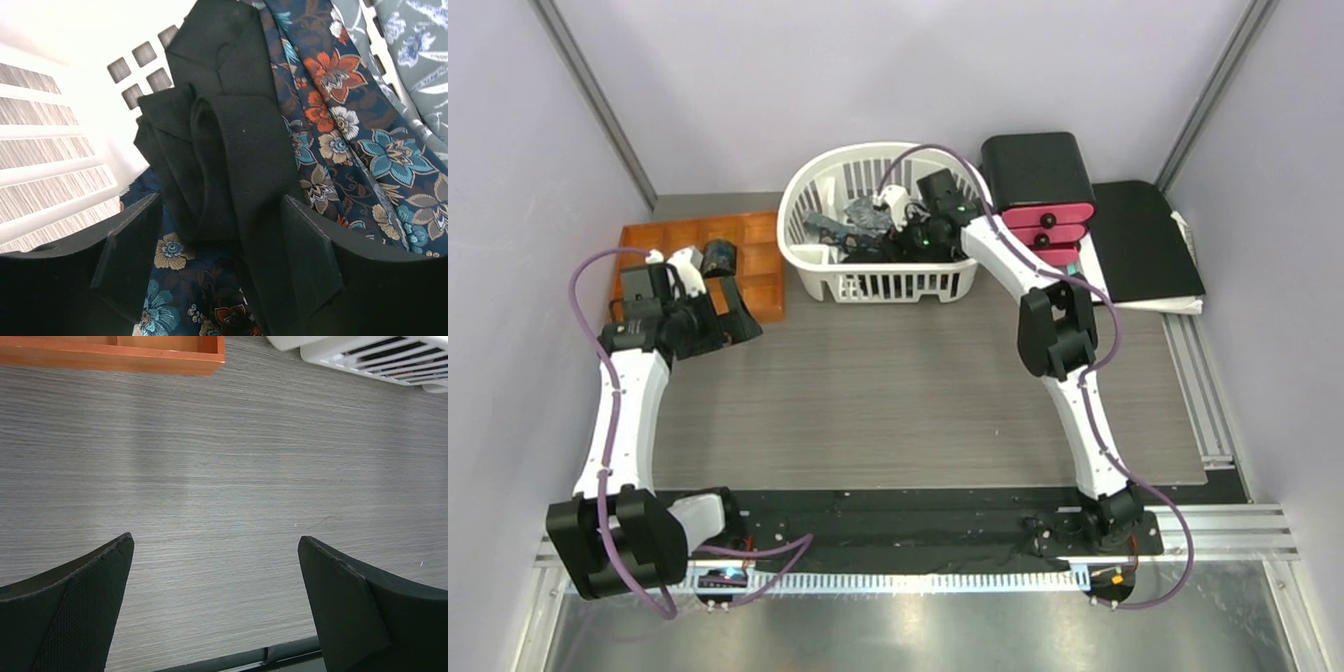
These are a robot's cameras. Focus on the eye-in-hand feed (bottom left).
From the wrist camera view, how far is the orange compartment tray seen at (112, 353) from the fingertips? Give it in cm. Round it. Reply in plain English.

Distance from the fingertips to the orange compartment tray seen at (112, 353): 17 cm.

